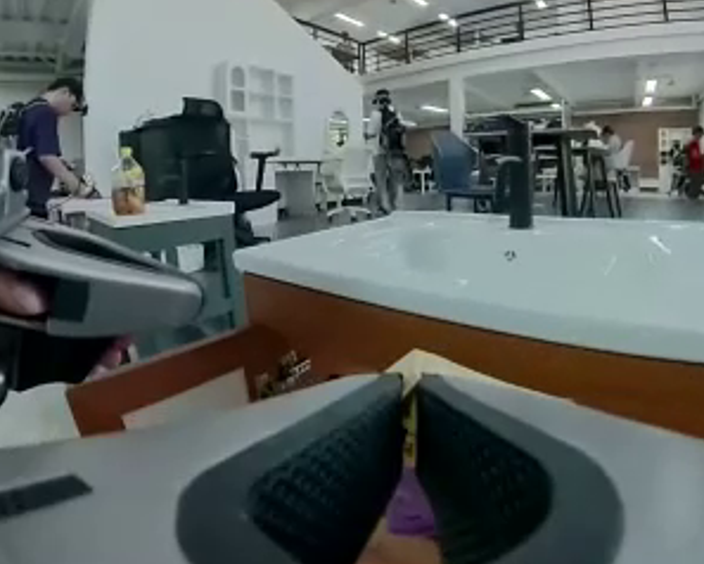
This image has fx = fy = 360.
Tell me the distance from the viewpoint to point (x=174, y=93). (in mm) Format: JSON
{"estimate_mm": 3118}
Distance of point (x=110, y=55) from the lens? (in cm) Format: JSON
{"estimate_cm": 239.0}
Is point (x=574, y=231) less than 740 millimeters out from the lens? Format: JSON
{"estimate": true}
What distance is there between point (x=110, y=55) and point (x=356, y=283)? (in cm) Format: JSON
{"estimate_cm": 341.4}
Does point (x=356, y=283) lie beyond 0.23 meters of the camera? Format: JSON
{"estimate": true}
